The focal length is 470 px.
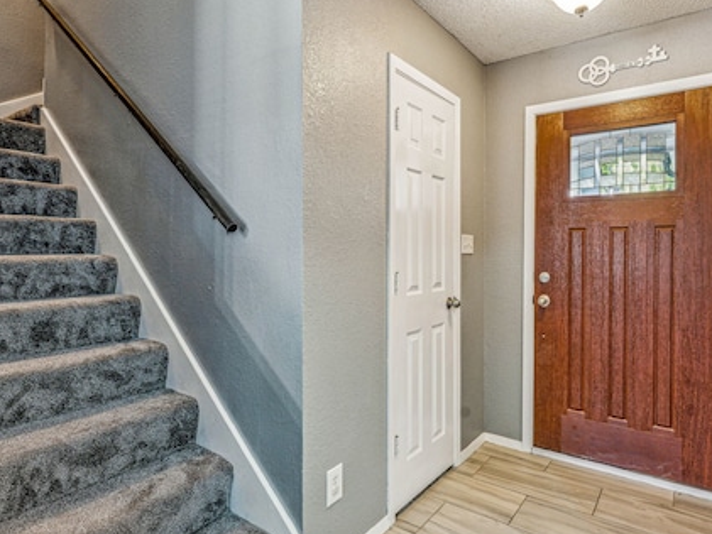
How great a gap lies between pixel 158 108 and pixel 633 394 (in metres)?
2.69

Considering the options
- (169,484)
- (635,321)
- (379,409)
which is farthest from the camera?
(635,321)

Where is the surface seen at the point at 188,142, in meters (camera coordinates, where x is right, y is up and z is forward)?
(-0.69, 0.51, 1.98)

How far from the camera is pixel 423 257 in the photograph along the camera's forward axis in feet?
7.47

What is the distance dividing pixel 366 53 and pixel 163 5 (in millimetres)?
951

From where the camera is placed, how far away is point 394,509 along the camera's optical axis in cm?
207

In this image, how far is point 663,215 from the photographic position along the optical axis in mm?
2267

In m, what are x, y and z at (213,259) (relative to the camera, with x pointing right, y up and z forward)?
(-0.56, 0.03, 1.88)

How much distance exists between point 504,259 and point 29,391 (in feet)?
7.71

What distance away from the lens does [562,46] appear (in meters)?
2.56

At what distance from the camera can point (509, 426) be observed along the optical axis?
2.77 metres

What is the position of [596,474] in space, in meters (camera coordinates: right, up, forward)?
(1.28, -1.10, 2.44)

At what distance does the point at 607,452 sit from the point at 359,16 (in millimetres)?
2445

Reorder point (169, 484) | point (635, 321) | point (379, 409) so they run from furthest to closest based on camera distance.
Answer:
1. point (635, 321)
2. point (379, 409)
3. point (169, 484)

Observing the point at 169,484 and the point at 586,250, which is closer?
the point at 169,484

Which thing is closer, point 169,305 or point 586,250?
point 169,305

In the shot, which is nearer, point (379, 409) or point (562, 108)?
point (379, 409)

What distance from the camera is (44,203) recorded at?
2442 millimetres

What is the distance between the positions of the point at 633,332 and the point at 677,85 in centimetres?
124

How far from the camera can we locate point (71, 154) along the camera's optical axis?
104 inches

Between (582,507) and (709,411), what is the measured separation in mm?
765

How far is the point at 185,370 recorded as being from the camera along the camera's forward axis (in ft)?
6.49

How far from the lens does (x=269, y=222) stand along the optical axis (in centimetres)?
169
